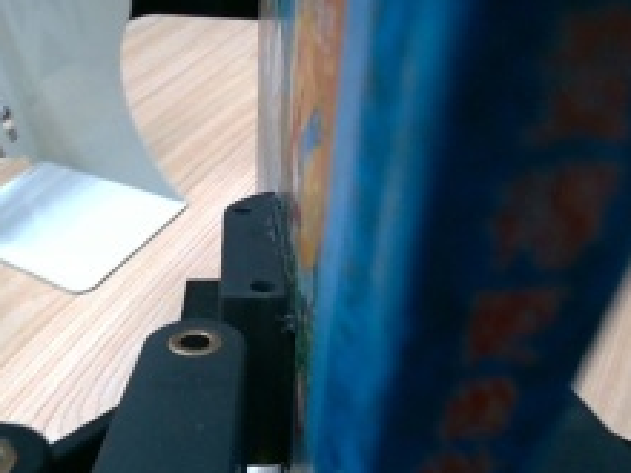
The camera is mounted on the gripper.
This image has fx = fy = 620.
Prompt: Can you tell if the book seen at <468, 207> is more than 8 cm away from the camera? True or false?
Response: False.

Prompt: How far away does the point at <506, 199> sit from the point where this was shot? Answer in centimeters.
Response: About 3.8 cm.

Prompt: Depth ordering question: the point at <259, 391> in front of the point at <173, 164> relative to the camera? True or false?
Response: True.

